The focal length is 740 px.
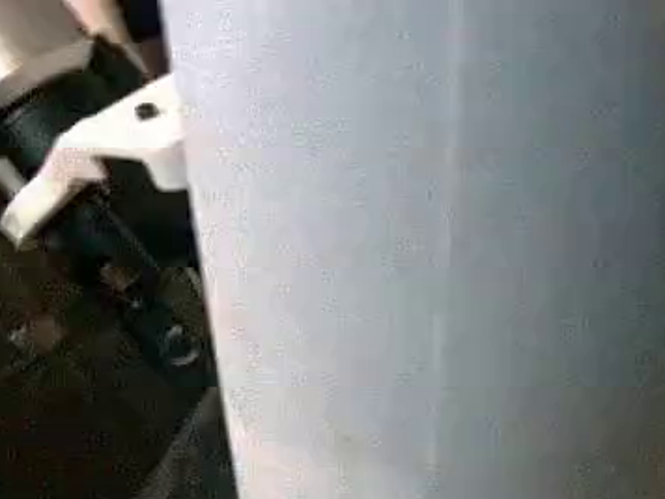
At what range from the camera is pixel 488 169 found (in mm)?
43

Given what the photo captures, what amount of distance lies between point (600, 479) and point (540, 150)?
0.080 ft

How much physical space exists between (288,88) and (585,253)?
0.066ft

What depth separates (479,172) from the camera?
1.69 inches

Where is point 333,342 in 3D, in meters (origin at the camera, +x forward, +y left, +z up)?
(0.050, 0.000, -0.006)

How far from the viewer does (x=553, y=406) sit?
0.05 metres

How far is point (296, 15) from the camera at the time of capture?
0.04 meters

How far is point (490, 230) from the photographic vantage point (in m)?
0.04

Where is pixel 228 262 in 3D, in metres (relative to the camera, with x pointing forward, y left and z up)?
(0.055, 0.007, -0.001)

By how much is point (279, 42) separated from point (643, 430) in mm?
35

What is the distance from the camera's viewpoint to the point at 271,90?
0.05m

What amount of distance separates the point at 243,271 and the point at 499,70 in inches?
0.90

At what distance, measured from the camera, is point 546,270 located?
44 mm

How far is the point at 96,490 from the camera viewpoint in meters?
0.26
